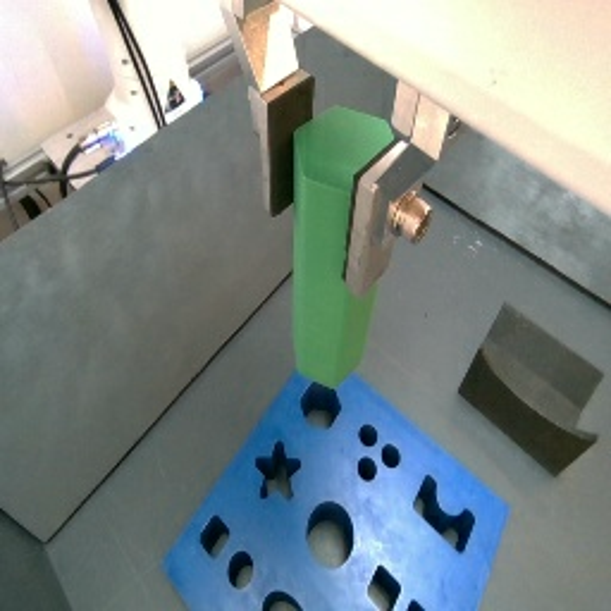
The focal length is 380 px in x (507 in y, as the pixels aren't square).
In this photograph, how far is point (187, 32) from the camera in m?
0.886

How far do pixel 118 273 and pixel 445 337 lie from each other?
40.8cm

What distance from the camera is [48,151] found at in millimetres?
686

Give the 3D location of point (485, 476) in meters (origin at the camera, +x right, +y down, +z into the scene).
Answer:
(0.207, 0.139, 0.409)

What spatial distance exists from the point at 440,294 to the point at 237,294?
0.283 metres

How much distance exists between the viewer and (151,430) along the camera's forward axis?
0.440 meters

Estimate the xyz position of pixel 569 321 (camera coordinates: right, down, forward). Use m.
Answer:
(0.369, 0.013, 0.503)

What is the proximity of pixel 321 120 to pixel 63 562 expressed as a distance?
419mm

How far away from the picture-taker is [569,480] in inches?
15.96

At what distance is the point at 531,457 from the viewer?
41.8cm

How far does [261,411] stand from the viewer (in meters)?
0.449

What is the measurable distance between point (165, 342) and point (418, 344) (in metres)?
0.319

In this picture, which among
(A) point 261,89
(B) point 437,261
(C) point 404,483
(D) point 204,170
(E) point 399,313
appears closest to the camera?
(A) point 261,89

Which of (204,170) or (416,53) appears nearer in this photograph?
(416,53)

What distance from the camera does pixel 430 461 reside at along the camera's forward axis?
1.204 feet

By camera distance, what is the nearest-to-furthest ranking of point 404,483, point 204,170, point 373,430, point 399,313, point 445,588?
point 445,588 → point 404,483 → point 373,430 → point 204,170 → point 399,313

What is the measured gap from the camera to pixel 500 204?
57.0cm

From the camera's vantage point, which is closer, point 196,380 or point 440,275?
point 196,380

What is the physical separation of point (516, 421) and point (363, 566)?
0.215 metres

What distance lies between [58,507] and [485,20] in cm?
46.9

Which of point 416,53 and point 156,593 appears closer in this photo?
point 416,53

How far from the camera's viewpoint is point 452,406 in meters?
0.448

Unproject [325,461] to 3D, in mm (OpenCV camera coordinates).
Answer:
(27, 114, 369)
